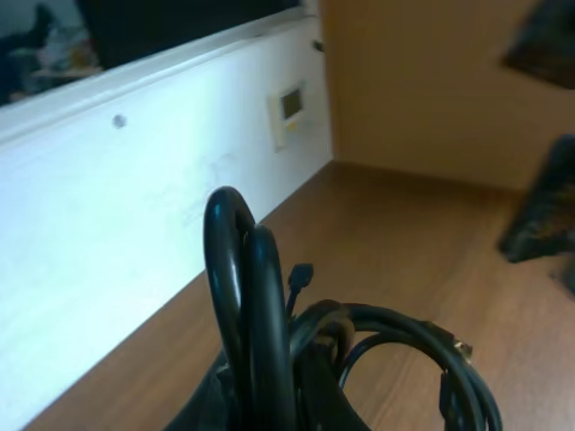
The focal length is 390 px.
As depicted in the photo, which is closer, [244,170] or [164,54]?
[164,54]

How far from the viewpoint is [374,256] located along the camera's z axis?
0.739 meters

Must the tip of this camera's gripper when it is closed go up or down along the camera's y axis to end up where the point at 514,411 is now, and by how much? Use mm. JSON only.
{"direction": "down", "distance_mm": 202}

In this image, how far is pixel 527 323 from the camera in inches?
22.40

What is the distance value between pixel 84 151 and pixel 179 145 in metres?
0.164

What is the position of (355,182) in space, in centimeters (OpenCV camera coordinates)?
(17.0, -8.3, 98.9)

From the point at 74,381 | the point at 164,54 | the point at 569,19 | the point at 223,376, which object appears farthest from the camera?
the point at 164,54

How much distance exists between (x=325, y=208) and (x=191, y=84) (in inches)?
16.19

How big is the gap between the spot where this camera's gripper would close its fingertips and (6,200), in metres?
0.502

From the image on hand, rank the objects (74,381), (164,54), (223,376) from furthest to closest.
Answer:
(164,54) > (74,381) > (223,376)

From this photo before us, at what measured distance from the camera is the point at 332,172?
1050 millimetres

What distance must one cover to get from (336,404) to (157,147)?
618mm

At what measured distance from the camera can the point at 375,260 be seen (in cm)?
73.2

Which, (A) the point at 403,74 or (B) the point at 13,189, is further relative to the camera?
(A) the point at 403,74

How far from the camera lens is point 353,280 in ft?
2.276

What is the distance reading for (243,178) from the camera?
815 mm

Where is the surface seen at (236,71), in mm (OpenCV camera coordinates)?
(-96, -272, 731)

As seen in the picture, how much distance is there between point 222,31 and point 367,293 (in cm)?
56.0

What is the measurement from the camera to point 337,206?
0.908m

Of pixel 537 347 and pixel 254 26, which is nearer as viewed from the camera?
pixel 537 347

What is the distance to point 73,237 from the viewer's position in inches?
21.26

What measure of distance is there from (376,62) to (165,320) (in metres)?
0.726

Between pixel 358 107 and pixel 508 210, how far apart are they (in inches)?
16.78

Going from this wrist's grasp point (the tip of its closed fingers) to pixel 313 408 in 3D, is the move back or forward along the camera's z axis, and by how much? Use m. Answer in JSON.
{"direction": "back", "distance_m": 0.031}

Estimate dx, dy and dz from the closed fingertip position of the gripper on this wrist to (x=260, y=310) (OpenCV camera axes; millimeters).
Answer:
(-2, -16, -22)

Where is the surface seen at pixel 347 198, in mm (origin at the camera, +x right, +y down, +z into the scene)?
(143, -41, 933)

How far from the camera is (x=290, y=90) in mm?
869
